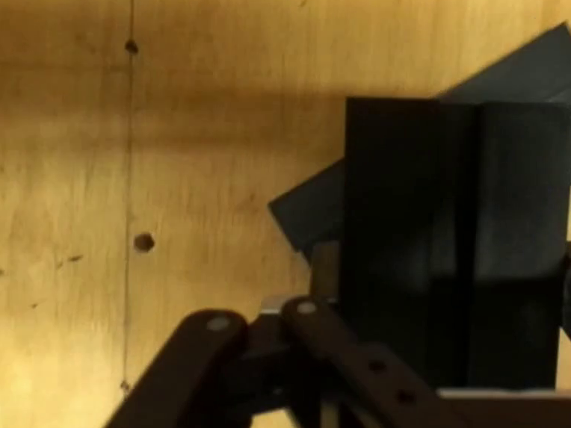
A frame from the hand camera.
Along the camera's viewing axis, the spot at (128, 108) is 0.258 meters out.
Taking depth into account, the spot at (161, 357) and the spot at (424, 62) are 0.185 meters apart.
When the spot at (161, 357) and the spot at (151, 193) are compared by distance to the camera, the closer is the spot at (161, 357).
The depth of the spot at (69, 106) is 0.261 meters.
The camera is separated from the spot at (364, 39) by 0.243 meters.
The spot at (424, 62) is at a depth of 0.241 meters.
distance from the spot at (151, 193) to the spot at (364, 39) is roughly 0.121 meters
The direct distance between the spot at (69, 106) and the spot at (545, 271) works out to 0.215 meters.
